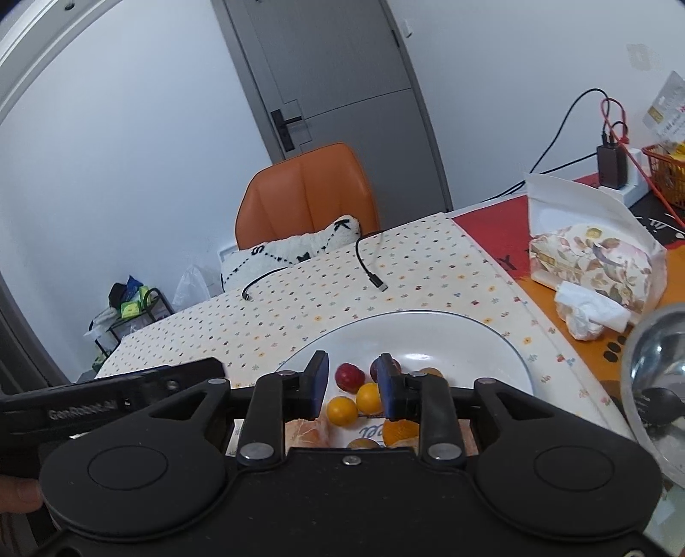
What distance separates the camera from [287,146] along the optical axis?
1.572 meters

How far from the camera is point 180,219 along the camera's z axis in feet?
5.443

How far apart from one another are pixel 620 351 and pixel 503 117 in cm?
102.1

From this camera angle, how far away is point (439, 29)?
0.981 metres

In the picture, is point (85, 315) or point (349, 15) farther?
point (85, 315)

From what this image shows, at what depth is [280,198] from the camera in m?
0.964

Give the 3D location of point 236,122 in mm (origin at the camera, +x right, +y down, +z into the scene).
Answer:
(-616, -857, 1480)

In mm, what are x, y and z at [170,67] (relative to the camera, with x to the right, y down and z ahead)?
(-1007, -1194, 1258)

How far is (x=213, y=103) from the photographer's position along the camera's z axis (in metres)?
1.409

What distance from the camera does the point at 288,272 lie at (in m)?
0.554

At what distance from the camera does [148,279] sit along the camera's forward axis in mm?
1779

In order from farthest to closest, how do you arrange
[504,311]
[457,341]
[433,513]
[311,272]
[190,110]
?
[190,110] → [311,272] → [504,311] → [457,341] → [433,513]

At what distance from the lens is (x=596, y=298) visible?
204mm

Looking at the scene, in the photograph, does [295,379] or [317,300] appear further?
[317,300]

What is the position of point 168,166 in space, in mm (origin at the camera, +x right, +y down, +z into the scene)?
(-1042, -659, 1514)

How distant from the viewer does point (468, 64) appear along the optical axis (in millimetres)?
952

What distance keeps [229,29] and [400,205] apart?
1.427m

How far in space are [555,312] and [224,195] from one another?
1.734 meters

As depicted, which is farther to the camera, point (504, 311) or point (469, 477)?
point (504, 311)

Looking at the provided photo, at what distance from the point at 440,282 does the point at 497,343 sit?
0.538 feet

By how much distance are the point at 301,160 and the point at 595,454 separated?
102.2cm

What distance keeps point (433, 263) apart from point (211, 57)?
5.606 feet

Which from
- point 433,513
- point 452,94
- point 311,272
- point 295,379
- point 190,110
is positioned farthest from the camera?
point 190,110
